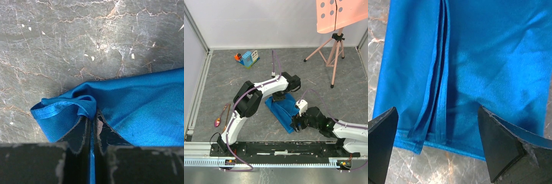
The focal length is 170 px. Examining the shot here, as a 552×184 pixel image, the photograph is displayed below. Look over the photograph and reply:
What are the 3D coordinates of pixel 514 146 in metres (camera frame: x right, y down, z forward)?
(0.025, 0.026, 0.081)

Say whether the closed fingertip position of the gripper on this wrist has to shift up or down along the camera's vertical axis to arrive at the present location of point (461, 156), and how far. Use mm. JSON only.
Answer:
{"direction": "down", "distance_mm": 46}

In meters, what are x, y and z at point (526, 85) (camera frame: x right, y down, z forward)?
(0.060, -0.006, 0.159)

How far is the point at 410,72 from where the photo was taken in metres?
0.167

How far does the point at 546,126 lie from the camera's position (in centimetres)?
15.8

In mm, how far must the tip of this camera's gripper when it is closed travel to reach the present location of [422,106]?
23

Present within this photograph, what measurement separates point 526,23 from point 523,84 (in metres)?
0.056

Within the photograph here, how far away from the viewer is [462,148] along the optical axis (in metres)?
0.161

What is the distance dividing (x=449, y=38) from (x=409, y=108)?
0.267 ft

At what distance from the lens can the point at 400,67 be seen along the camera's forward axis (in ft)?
0.546

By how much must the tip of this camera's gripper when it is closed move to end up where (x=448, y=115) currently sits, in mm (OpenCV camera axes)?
(9, 6, 15)

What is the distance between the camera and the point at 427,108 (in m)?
0.161

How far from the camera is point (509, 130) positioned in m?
0.096

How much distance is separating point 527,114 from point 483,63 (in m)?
0.062

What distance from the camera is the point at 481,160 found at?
0.161 metres

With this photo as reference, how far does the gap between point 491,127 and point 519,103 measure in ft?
0.182

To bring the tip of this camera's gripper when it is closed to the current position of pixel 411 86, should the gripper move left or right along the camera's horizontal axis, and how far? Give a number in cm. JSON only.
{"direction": "left", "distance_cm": 3.0}

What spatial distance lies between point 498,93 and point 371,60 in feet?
0.465

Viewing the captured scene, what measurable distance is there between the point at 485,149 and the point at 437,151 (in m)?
0.058

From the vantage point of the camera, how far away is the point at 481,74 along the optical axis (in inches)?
6.38

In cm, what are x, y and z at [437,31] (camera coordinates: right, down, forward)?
(-2.3, -6.0, 16.3)

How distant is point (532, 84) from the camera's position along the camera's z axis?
159 millimetres
